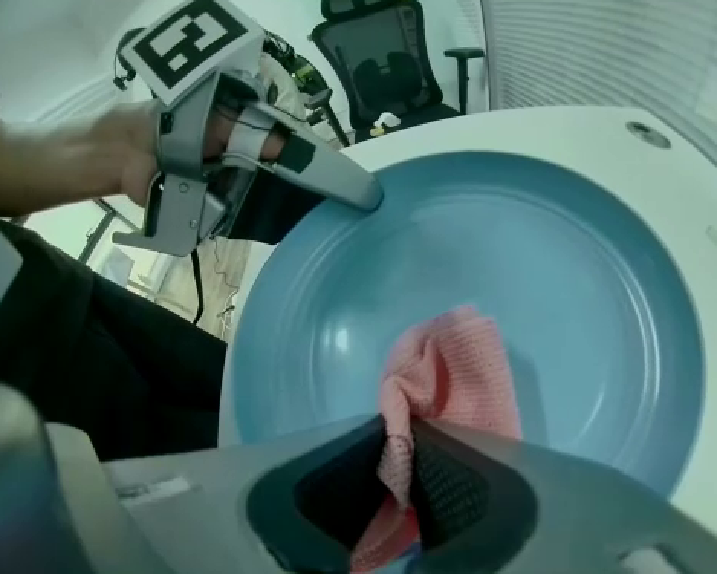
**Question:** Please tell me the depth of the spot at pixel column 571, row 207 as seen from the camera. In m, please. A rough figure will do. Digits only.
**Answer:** 0.11

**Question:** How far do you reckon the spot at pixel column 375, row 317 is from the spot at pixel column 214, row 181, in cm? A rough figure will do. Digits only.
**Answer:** 15

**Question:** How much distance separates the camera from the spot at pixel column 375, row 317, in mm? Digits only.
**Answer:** 157

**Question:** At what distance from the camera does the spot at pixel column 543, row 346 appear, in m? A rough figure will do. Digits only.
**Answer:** 0.10

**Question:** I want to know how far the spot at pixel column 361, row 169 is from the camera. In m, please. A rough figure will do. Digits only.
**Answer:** 0.15

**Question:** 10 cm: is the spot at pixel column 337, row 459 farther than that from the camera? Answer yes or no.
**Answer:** No

